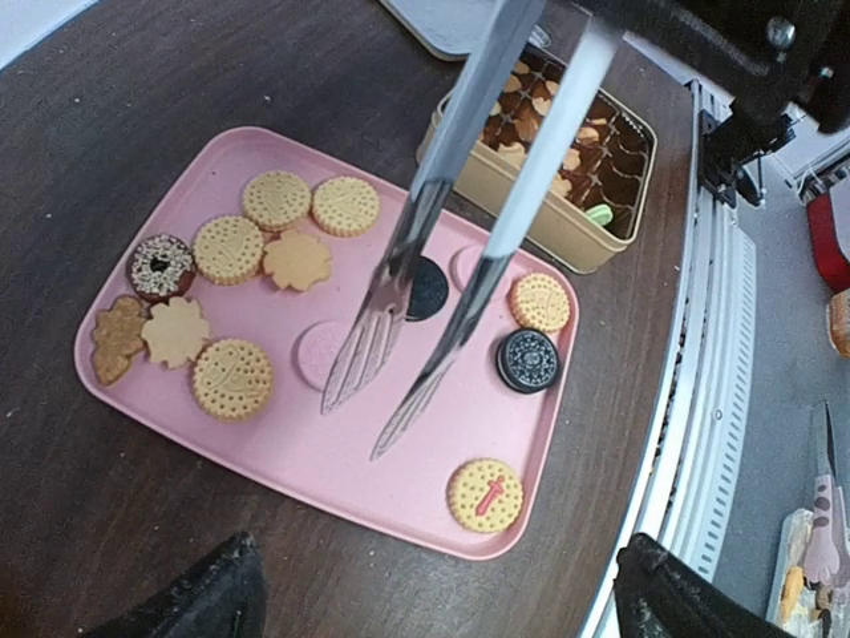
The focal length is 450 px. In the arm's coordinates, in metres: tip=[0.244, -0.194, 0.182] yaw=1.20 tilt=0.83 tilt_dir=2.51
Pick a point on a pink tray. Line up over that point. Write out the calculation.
Pink tray: pixel (308, 455)
Spot straight below the gripper: (363, 524)
Offset right in the picture ≈ -0.032 m
Offset up in the picture ≈ 0.039 m
Picture right, in the arm's axes = (cos(yaw), sin(yaw)) = (cos(1.20), sin(1.20)) = (0.362, 0.932)
Picture up, in the arm's axes = (-sin(yaw), cos(yaw)) = (-0.932, 0.362)
Move = offset right × picture right + offset up × picture up = -0.032 × (0.362, 0.932) + 0.039 × (-0.932, 0.362) = (-0.048, -0.016) m
Target = tip + move = (0.244, -0.194) + (-0.048, -0.016) = (0.196, -0.210) m
Length of the move = √((-0.048)² + (-0.016)²) = 0.051 m
Lined up to begin with (within 0.02 m)? 0.051 ≥ 0.02, so no
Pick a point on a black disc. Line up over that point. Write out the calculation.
Black disc: pixel (526, 355)
Spot straight below the gripper: (363, 524)
Offset right in the picture ≈ 0.107 m
Offset up in the picture ≈ 0.112 m
Picture right, in the arm's axes = (cos(yaw), sin(yaw)) = (cos(1.20), sin(1.20)) = (0.362, 0.932)
Picture up, in the arm's axes = (-sin(yaw), cos(yaw)) = (-0.932, 0.362)
Move = offset right × picture right + offset up × picture up = 0.107 × (0.362, 0.932) + 0.112 × (-0.932, 0.362) = (-0.066, 0.140) m
Target = tip + move = (0.244, -0.194) + (-0.066, 0.140) = (0.178, -0.054) m
Length of the move = √((-0.066)² + 0.140²) = 0.155 m
Lined up to begin with (within 0.02 m)? 0.155 ≥ 0.02, so no
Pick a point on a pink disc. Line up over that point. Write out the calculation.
Pink disc: pixel (320, 344)
Spot straight below the gripper: (363, 524)
Offset right in the picture ≈ -0.031 m
Offset up in the picture ≈ 0.106 m
Picture right, in the arm's axes = (cos(yaw), sin(yaw)) = (cos(1.20), sin(1.20)) = (0.362, 0.932)
Picture up, in the arm's axes = (-sin(yaw), cos(yaw)) = (-0.932, 0.362)
Move = offset right × picture right + offset up × picture up = -0.031 × (0.362, 0.932) + 0.106 × (-0.932, 0.362) = (-0.110, 0.009) m
Target = tip + move = (0.244, -0.194) + (-0.110, 0.009) = (0.134, -0.185) m
Length of the move = √((-0.110)² + 0.009²) = 0.110 m
Lined up to begin with (within 0.02 m)? 0.110 ≥ 0.02, so no
